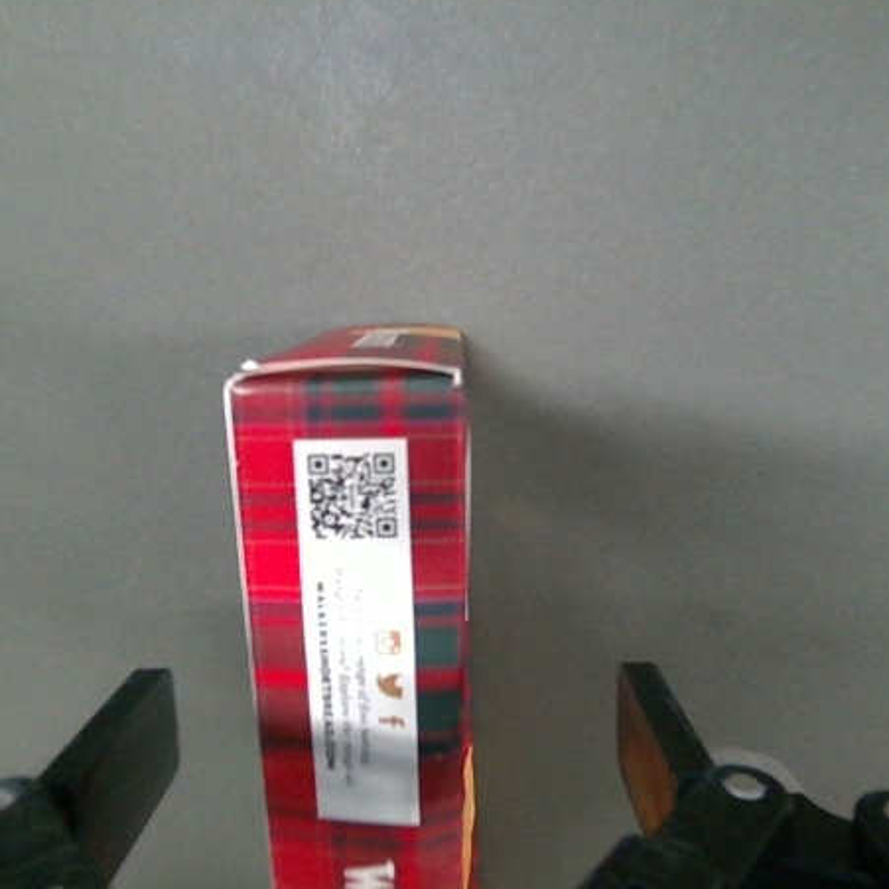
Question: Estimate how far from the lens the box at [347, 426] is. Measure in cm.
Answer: It's about 13 centimetres away.

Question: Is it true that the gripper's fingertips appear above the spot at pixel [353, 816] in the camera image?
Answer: Yes.

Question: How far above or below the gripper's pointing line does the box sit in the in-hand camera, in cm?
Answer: Just 6 centimetres up.

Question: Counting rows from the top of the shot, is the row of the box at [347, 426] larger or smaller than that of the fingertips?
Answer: The row number is smaller for the box at [347, 426].

